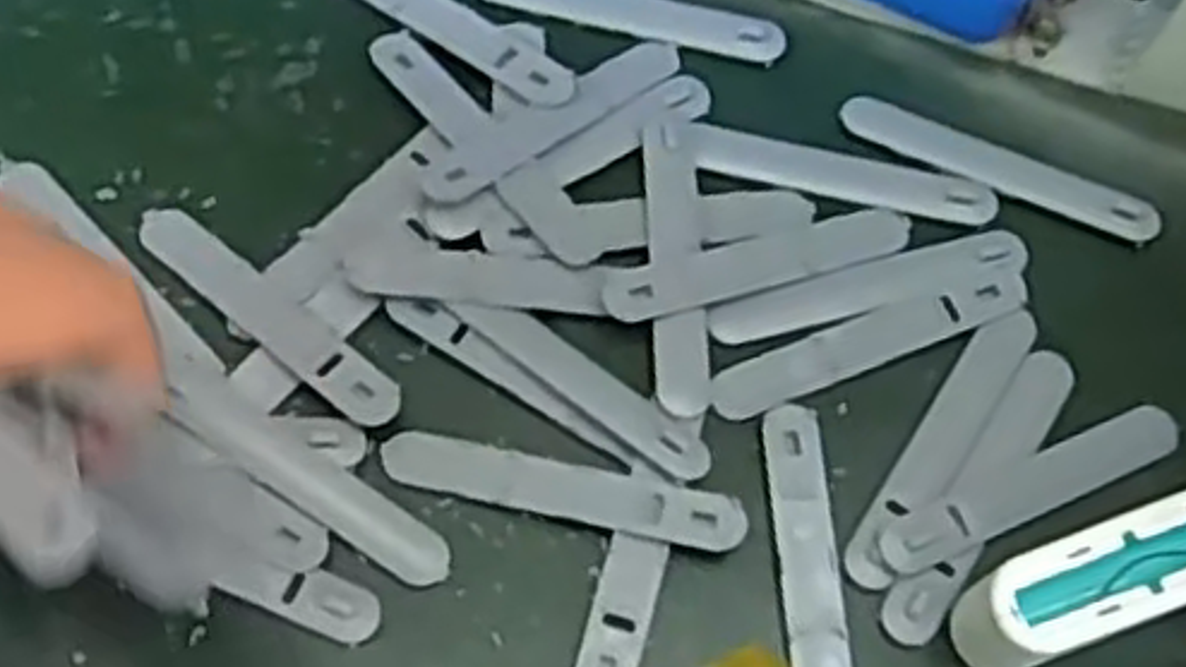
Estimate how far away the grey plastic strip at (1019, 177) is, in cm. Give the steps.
Endpoints: (840, 108), (1161, 231)
True size ≈ 10.2 cm
Size in the image = √((1161 - 840)² + (231 - 108)²) = 344 px
Focal length ≈ 1460 px
Depth = focal length · true size / size in the image = 1460 · 10.2 / 344 = 43.3 cm
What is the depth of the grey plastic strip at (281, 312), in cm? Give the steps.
Endpoints: (144, 211), (392, 420)
True size ≈ 8.8 cm
Size in the image = √((392 - 144)² + (420 - 211)²) = 324 px
Depth = focal length · true size / size in the image = 1460 · 8.8 / 324 = 39.7 cm
